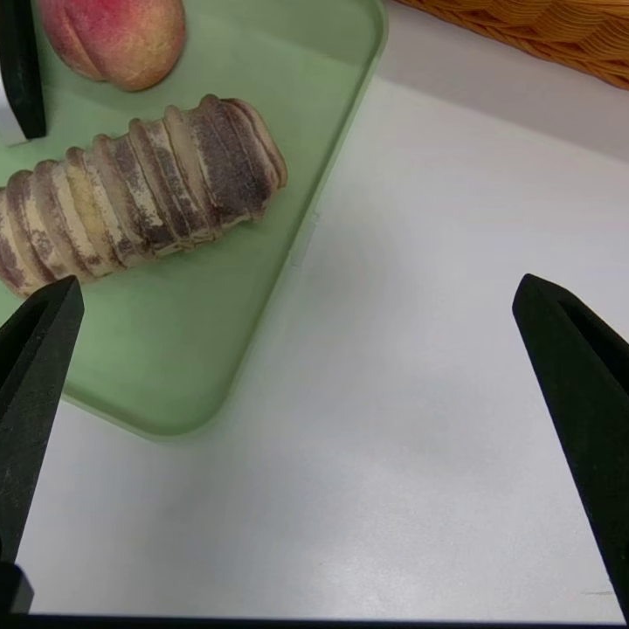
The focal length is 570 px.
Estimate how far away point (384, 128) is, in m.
0.30
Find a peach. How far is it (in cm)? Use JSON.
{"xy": [116, 38], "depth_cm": 26.4}
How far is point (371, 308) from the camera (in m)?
0.29
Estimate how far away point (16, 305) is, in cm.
30.3
